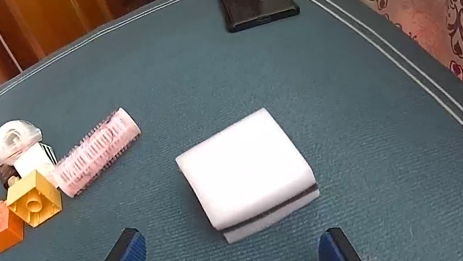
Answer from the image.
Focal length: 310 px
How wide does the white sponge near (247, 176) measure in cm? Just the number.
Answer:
5.0
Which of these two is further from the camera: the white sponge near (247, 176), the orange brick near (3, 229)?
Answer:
orange brick
